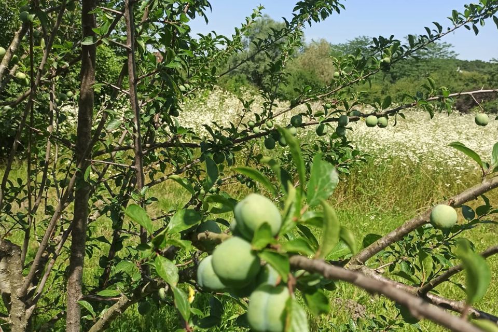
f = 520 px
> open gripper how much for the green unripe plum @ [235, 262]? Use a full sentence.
Width-wise, the green unripe plum @ [235, 262] comes in at 1.3 inches.
